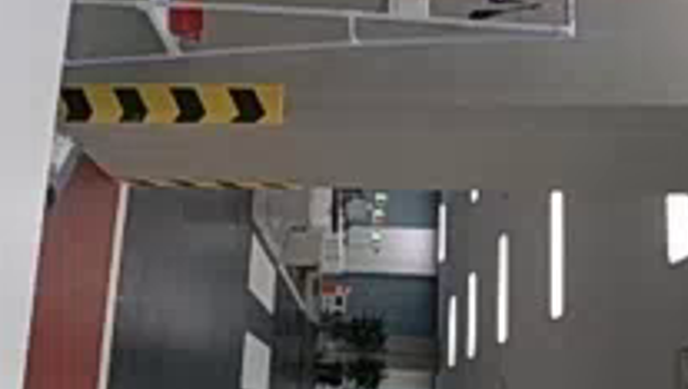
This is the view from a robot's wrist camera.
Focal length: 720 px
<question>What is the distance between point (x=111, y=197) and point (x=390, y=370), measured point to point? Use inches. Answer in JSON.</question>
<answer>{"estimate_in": 496.2}</answer>
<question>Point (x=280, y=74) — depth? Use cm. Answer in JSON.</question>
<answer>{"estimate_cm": 226.5}</answer>
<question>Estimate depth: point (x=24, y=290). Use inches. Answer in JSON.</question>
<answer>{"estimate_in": 21.5}</answer>
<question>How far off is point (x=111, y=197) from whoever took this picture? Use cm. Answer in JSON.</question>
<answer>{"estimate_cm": 299.8}</answer>
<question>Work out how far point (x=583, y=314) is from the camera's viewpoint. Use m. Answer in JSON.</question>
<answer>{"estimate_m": 5.822}</answer>
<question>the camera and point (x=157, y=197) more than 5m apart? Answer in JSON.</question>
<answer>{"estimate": false}</answer>
